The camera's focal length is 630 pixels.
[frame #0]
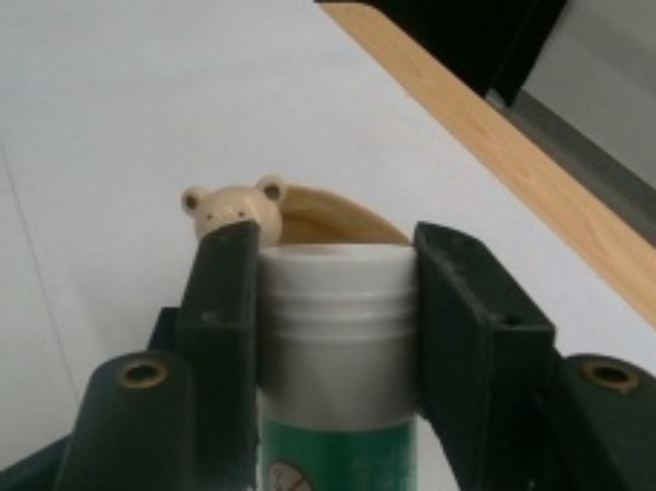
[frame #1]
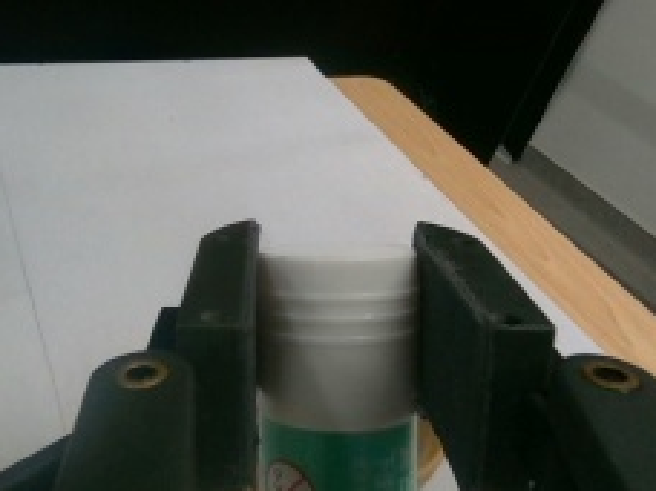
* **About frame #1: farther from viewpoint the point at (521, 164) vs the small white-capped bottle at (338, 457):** the point at (521, 164)
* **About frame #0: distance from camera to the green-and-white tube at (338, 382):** 0.09m
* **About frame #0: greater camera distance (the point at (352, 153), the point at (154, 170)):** the point at (352, 153)
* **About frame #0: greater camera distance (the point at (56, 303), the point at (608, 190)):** the point at (608, 190)
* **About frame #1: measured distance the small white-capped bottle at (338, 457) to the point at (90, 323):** 0.24m
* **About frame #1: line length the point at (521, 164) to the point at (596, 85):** 0.32m
